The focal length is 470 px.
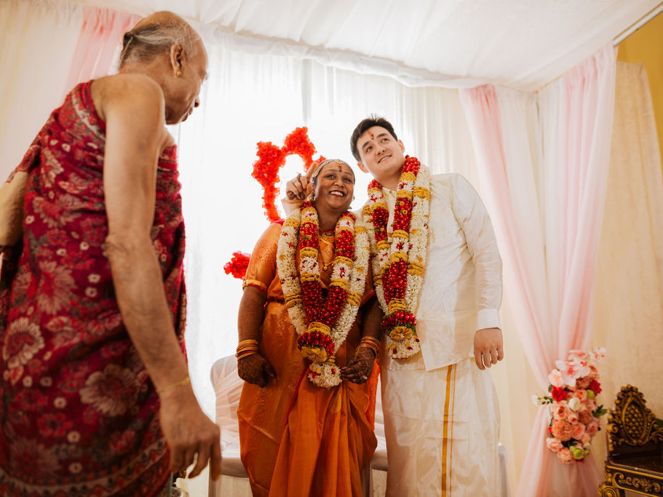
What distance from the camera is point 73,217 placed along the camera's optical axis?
96 centimetres

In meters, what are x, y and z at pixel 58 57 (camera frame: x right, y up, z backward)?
(-1.78, 1.24, -3.12)

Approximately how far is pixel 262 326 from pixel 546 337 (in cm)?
251

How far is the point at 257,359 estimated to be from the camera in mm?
2043

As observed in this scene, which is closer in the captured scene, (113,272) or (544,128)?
(113,272)

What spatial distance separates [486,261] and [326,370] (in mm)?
848

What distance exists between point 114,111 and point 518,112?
405cm

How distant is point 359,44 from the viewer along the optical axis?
365 cm

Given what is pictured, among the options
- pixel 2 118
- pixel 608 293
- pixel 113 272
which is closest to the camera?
pixel 113 272

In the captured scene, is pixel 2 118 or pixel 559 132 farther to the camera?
pixel 559 132

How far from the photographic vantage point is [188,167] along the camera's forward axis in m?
3.36

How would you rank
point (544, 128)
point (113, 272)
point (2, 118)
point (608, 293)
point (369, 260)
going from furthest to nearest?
point (544, 128), point (608, 293), point (2, 118), point (369, 260), point (113, 272)

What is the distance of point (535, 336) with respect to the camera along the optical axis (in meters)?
3.65

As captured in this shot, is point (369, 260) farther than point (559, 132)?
No

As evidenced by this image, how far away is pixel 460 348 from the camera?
2.00 meters

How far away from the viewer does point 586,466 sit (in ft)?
10.5

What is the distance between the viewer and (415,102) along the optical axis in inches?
163

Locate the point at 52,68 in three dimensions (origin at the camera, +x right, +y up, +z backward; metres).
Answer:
(-1.80, 1.17, -3.09)

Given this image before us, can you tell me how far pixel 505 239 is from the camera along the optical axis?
3.86 m

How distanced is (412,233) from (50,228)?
61.2 inches

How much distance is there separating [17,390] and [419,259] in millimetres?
1582

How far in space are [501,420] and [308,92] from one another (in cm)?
309

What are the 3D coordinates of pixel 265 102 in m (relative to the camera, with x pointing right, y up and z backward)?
(-0.51, 1.14, -3.67)
